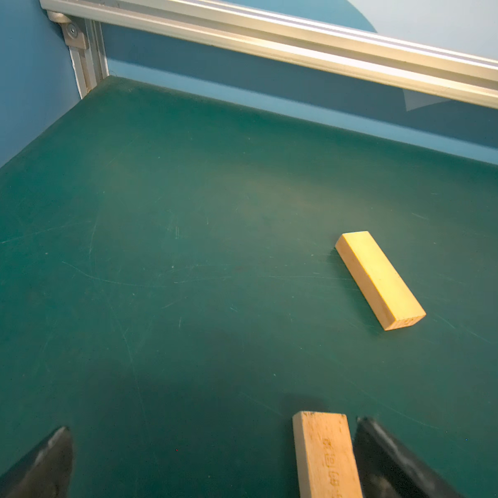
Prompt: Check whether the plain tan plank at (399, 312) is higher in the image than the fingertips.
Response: Yes.

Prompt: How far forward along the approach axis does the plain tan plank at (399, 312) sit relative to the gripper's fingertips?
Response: Around 9.4 centimeters to go.

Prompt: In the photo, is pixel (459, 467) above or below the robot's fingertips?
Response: In the photo, pixel (459, 467) is below the robot's fingertips.

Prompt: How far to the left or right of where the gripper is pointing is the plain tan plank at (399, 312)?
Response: I'd say 12.8 centimeters right.

